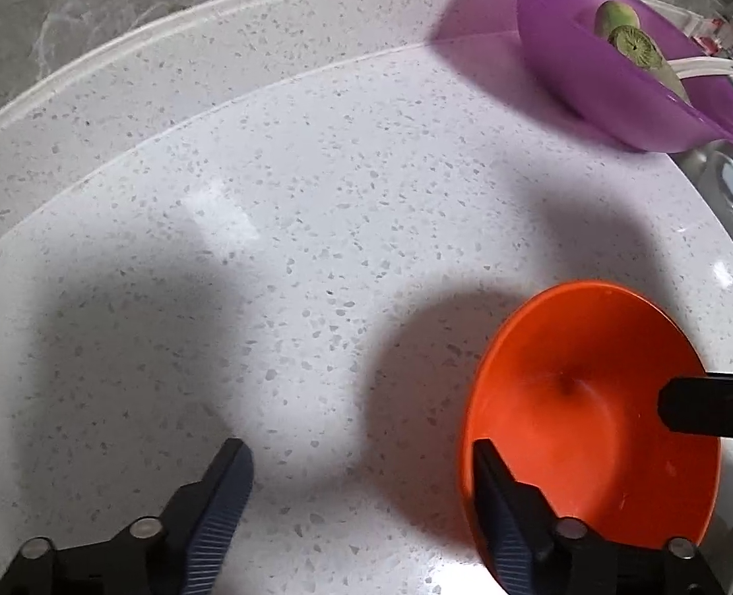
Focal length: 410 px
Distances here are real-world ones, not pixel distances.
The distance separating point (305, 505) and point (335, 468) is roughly 18 mm.
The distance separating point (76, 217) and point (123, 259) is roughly 42 mm.
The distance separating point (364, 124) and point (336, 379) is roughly 136 mm.
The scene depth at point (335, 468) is 138 mm.
